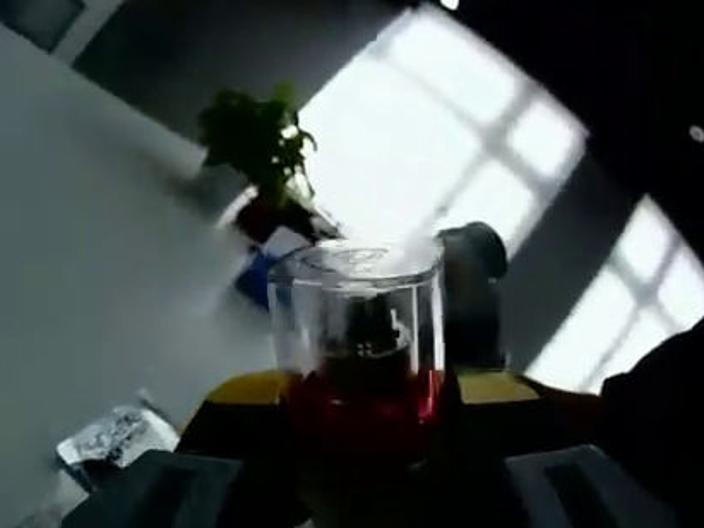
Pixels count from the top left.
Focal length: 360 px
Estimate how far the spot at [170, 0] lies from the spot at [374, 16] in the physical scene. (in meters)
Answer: 1.700 m.
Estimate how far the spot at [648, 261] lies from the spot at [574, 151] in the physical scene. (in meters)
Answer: 1.132 m.
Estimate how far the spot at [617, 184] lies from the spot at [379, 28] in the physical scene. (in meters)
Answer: 2.198 m.
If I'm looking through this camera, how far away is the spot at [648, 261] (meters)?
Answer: 2.237 m.
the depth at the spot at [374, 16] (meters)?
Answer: 2.221 m.
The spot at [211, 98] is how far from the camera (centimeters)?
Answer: 225.2 cm.
